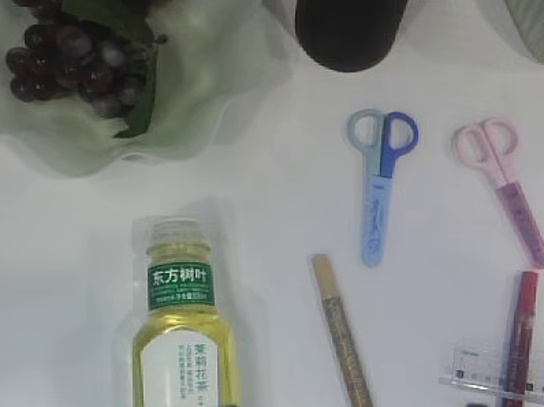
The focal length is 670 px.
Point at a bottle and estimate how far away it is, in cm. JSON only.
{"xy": [183, 344], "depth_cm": 39.4}
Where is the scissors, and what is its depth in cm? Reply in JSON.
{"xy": [382, 157], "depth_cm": 49.8}
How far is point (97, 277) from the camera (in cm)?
45.7
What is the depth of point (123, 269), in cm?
46.1
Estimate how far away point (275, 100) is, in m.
0.505
